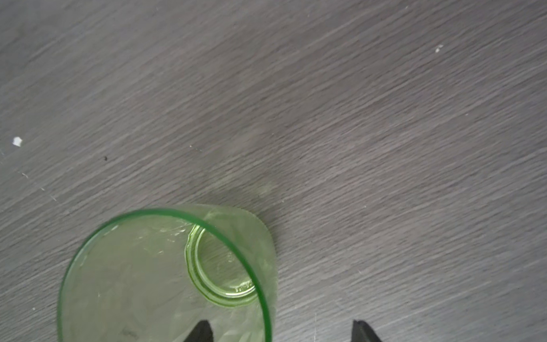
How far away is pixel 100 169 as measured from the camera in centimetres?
20.6

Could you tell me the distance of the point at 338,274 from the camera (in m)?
0.18

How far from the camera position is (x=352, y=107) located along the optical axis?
6.96 inches

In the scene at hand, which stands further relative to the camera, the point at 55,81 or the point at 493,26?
the point at 55,81

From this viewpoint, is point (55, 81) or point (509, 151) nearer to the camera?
point (509, 151)

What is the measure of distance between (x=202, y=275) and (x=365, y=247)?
0.12 metres

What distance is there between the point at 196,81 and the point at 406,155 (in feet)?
0.49

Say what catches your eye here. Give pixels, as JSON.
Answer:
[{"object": "green tumbler", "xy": [124, 291]}]

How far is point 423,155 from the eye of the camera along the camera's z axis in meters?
0.17

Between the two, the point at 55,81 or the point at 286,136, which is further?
the point at 55,81

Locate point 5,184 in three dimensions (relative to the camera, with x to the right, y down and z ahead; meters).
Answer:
(-0.211, 0.010, 0.219)

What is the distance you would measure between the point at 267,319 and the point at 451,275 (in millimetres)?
139

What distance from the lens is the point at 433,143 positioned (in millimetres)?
168

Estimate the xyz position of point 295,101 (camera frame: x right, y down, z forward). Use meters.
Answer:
(0.015, -0.044, 0.183)

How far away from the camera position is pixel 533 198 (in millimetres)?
159

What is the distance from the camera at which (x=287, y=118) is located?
0.18m

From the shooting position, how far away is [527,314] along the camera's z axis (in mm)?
158

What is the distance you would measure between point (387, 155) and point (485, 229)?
7.5cm
